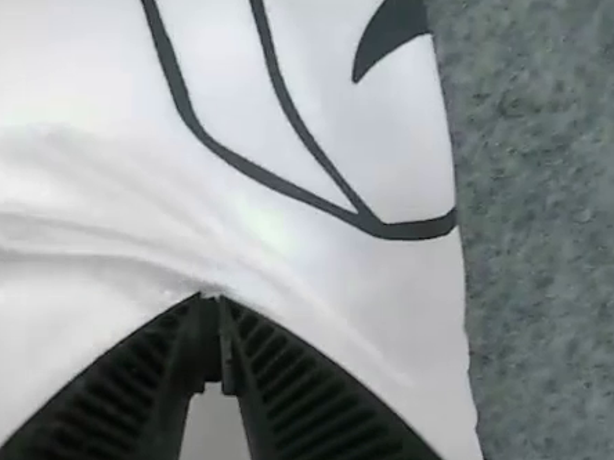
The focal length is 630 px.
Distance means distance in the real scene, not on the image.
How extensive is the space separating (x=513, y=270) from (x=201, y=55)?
0.099 metres

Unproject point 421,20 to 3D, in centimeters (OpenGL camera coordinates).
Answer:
(2.4, 4.5, -13.6)

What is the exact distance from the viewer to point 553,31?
0.150 m

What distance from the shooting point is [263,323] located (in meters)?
0.119

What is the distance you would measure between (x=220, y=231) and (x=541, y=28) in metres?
0.087

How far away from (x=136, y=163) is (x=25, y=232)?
0.081 feet

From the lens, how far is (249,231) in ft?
0.433

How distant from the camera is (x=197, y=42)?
120mm

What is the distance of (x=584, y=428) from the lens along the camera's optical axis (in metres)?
0.197

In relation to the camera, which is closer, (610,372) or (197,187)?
(197,187)

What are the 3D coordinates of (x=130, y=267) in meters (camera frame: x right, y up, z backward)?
(-0.036, -0.008, -0.126)

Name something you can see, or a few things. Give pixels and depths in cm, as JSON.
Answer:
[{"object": "white shirt", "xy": [103, 152], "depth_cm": 11.9}]

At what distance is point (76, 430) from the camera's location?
90 mm

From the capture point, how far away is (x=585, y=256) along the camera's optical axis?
175 millimetres

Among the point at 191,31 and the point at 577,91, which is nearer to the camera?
the point at 191,31

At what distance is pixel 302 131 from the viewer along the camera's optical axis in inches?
5.14

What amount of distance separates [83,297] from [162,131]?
37 millimetres

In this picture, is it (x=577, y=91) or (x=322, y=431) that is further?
(x=577, y=91)
